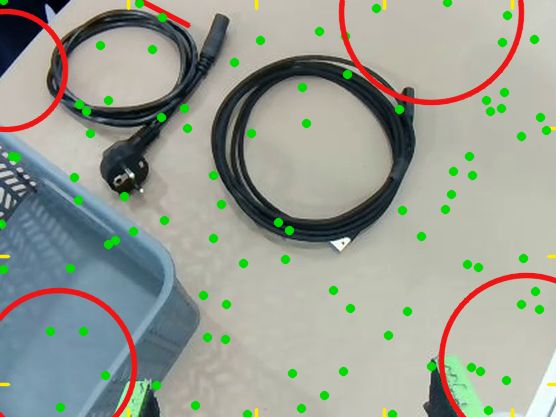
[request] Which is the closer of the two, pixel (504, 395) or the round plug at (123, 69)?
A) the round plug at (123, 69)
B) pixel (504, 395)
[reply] B
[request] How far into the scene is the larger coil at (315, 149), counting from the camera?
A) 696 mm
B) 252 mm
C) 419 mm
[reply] C
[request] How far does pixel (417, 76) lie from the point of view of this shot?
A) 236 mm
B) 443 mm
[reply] B
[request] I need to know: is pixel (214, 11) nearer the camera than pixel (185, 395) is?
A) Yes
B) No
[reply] B
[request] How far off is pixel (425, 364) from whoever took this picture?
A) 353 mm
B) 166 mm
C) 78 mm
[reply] A
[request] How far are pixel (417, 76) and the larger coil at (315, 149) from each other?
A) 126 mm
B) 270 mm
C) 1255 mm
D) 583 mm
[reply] A
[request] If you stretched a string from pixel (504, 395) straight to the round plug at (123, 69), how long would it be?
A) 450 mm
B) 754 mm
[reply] A
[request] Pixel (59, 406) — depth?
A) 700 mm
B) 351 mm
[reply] B
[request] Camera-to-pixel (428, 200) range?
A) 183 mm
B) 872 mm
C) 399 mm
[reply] C
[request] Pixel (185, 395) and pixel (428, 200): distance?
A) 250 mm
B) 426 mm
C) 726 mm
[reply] A
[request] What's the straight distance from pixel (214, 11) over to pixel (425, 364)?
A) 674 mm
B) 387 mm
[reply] B
